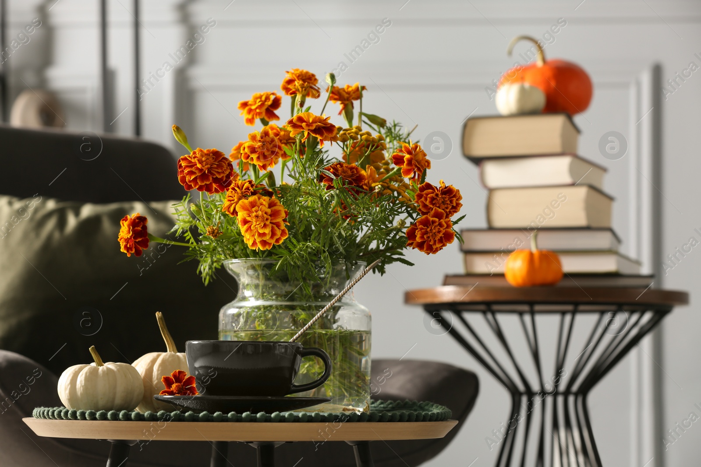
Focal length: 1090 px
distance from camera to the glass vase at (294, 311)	0.971 meters
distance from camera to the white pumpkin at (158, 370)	1.018 meters
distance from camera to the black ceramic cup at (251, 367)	0.895 meters
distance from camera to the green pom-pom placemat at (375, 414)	0.879 meters
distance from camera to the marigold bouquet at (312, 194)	0.985 meters
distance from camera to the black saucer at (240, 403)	0.885 meters
